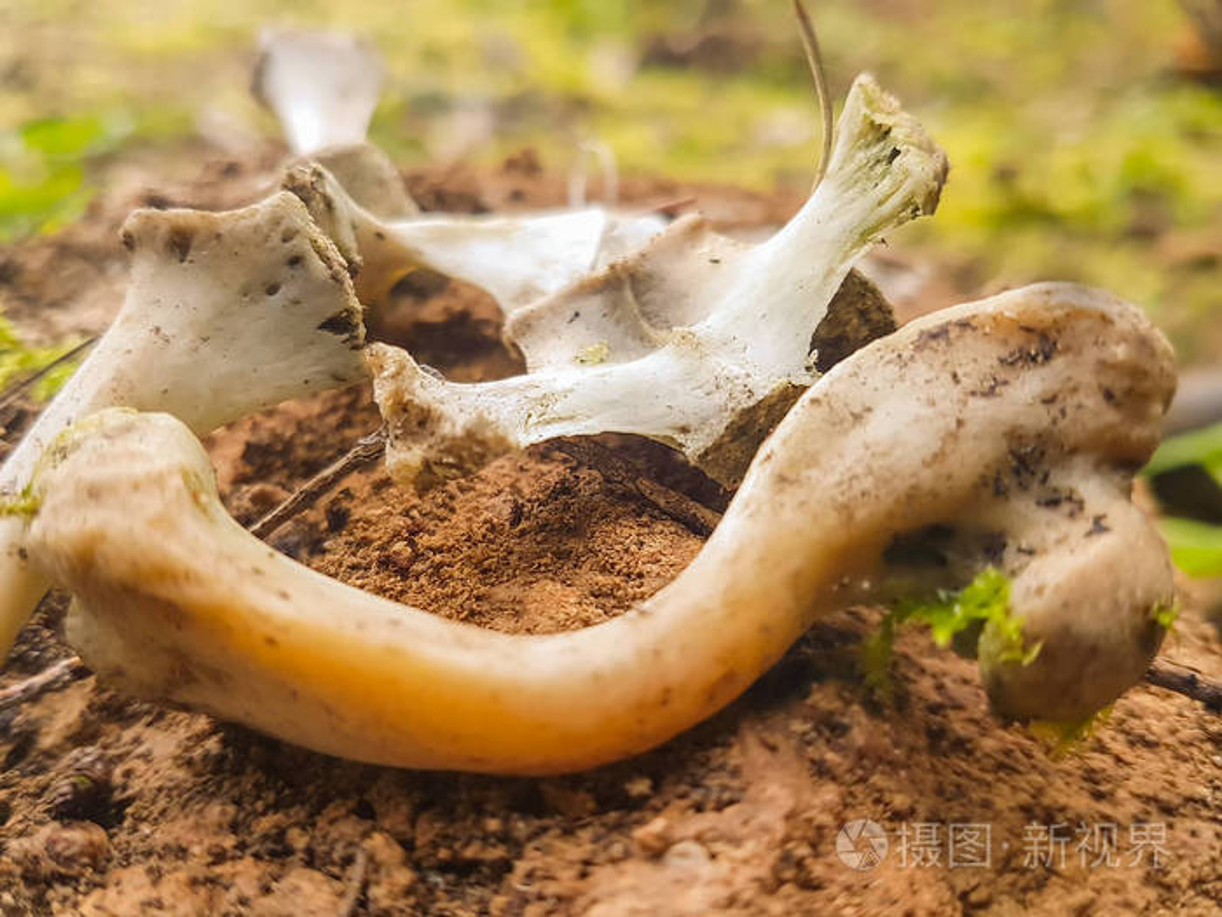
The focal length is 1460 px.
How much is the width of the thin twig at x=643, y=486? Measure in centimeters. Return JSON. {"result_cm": 0.2}
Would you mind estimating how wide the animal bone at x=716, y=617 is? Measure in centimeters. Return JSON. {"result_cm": 2.4}
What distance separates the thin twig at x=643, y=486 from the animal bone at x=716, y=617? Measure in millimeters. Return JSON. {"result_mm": 32}
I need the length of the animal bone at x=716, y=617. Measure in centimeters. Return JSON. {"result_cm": 9.1}
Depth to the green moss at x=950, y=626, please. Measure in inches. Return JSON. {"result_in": 5.0}
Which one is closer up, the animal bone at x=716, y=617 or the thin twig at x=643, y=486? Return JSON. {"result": "animal bone"}
